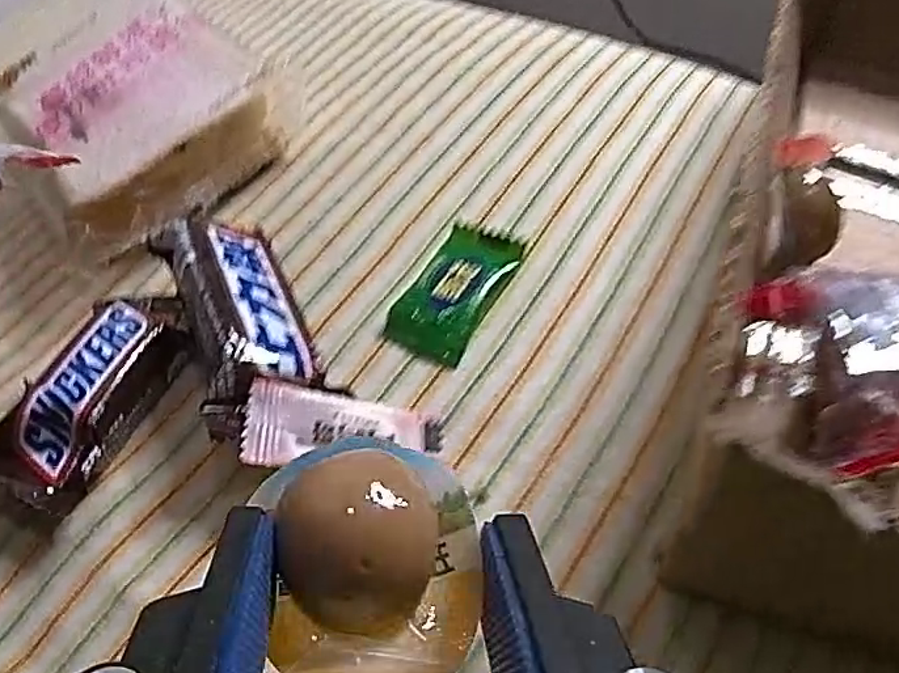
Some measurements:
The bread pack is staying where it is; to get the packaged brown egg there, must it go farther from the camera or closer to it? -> Farther.
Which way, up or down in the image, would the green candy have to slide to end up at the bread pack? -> Up.
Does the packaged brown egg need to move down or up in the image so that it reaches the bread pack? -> Up.
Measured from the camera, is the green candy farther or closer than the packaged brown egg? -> Farther.
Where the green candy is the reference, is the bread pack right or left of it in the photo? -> Left.
